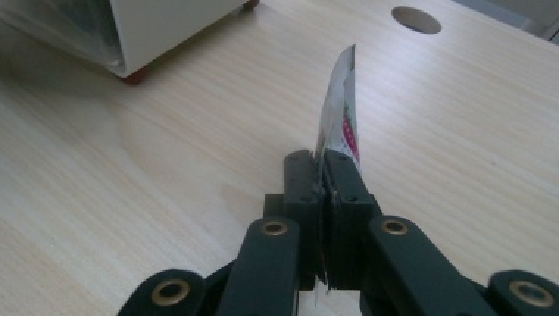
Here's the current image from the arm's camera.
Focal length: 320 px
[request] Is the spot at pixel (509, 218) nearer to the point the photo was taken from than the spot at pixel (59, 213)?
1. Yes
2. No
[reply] 2. No
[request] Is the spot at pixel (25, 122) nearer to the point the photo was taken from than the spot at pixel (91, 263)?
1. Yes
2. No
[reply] 2. No
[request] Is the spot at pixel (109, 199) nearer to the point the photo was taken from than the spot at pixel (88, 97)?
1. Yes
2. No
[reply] 1. Yes
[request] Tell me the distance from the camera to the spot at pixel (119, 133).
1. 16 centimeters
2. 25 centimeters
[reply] 1. 16 centimeters
